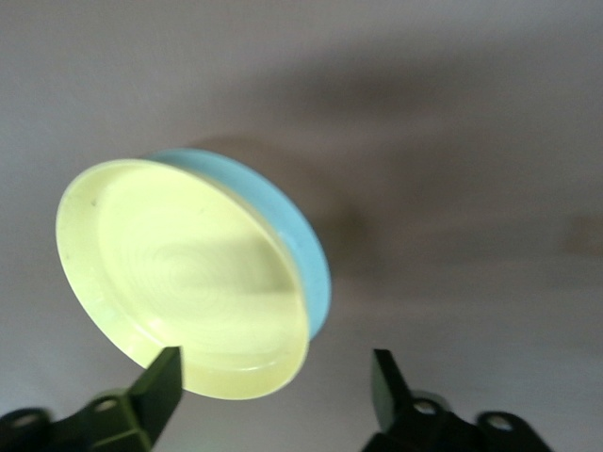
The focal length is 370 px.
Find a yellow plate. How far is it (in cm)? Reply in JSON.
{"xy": [179, 272], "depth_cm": 24.6}
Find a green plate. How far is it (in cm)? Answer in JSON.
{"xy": [297, 231], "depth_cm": 20.5}
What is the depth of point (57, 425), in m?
0.107
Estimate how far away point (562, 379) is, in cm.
22.0
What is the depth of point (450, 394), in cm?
25.6
